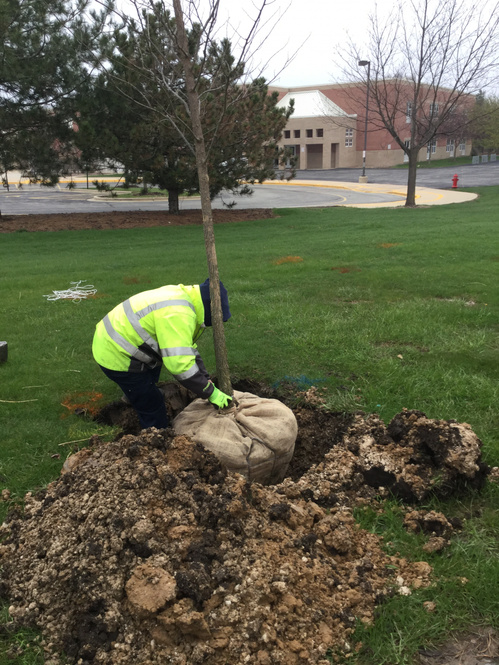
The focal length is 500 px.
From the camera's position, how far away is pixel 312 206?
22078 mm

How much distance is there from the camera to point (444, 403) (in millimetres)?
3930

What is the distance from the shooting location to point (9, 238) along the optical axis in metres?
14.0

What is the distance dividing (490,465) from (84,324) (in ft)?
15.7

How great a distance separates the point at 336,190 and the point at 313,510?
30.5 metres

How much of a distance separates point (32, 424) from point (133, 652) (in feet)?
7.69

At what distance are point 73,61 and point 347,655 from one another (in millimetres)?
14829

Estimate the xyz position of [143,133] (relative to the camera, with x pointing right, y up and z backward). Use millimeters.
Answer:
(-2841, 5335, -13453)

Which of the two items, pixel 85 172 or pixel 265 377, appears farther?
pixel 85 172

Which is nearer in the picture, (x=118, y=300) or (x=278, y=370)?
(x=278, y=370)

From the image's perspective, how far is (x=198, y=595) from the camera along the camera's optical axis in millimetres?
2166

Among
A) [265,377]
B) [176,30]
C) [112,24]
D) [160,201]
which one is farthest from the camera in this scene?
[160,201]

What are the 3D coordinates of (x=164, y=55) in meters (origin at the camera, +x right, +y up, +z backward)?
(-0.65, 2.12, -3.84)

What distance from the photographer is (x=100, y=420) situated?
13.8 ft

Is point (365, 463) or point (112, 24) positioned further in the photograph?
point (112, 24)

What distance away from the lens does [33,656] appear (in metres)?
2.17

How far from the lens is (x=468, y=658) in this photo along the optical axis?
205 cm

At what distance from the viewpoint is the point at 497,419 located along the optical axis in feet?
12.0

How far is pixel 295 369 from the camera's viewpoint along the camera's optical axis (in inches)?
186

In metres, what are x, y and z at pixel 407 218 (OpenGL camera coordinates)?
(5.01, 3.63, -15.94)

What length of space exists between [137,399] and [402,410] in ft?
6.31

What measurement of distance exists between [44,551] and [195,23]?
3.94 m

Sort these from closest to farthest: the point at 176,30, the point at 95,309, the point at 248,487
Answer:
the point at 248,487, the point at 176,30, the point at 95,309
